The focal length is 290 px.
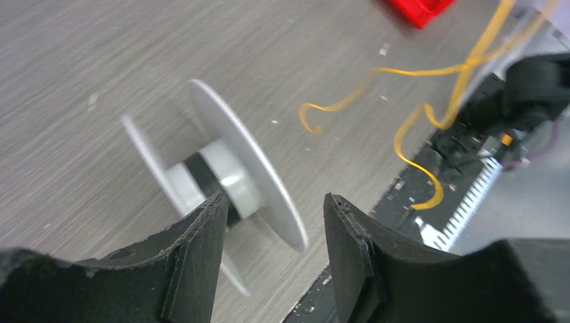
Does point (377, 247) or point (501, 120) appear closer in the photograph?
point (377, 247)

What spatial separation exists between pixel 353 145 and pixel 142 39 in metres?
0.339

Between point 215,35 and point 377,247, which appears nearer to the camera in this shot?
point 377,247

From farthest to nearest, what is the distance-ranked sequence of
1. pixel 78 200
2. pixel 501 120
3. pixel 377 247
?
pixel 501 120
pixel 78 200
pixel 377 247

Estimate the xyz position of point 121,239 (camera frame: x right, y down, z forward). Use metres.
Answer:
(-0.197, 0.093, 0.348)

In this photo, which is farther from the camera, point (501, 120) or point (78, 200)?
point (501, 120)

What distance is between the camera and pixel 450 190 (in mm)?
454

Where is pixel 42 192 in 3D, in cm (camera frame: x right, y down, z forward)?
(-28.8, 3.6, 34.0)

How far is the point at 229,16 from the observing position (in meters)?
0.440

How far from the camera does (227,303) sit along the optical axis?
35.8 centimetres

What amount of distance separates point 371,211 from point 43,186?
0.424 meters

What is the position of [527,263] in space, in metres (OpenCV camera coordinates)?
(0.027, 0.011, 0.032)

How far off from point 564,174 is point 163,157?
2.190 ft

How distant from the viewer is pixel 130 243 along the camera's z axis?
0.349m

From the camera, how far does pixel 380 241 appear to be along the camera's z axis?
0.080m

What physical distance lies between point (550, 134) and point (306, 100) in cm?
46.4

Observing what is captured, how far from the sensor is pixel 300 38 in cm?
45.8

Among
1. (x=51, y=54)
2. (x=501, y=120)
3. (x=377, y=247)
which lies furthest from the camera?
(x=501, y=120)

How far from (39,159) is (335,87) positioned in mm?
407

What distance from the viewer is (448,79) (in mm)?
504

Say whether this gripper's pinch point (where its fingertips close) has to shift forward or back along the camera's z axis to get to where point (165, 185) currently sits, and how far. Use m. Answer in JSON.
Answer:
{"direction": "forward", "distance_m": 0.036}

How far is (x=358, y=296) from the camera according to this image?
82 millimetres

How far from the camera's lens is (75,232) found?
339mm

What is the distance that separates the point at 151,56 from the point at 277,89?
182mm

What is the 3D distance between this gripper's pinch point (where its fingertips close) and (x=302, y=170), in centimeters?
26.6

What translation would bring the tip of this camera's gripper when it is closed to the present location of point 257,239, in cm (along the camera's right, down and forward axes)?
(-3.4, 8.3, 23.2)

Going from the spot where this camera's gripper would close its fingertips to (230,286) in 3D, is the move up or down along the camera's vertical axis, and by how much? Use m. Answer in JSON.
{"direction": "down", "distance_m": 0.137}
